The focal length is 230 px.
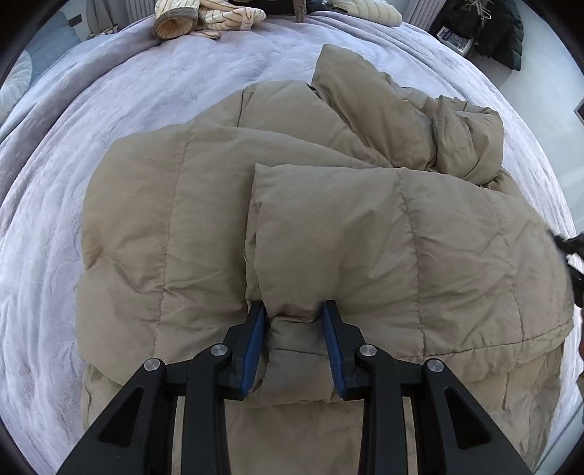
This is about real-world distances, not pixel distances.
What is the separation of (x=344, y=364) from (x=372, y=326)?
0.136 ft

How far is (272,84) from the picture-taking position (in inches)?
5.40

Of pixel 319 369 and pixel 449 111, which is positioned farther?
pixel 449 111

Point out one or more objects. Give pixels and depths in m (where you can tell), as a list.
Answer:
- tan quilted puffer jacket (328, 227): 0.100 m
- pale lilac plush bedspread (109, 121)
- dark coat (492, 29)

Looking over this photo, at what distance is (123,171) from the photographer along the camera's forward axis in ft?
0.341

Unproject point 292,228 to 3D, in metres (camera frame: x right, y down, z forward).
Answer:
(-0.001, -0.009, 0.100)

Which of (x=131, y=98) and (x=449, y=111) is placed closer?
(x=449, y=111)

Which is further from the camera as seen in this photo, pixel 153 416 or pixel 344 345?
pixel 344 345

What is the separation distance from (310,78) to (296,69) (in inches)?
1.33

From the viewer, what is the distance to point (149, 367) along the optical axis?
0.201 ft

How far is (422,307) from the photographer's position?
0.341ft

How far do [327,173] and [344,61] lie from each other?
0.412ft

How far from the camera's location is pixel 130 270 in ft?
0.334

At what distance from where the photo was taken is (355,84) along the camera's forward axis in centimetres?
13.7

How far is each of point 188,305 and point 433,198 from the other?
0.460ft

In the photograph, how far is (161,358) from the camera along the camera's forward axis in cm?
9.2

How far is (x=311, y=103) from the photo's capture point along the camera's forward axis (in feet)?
0.435

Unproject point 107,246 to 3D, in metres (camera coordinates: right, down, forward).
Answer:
(-0.116, -0.002, 0.105)
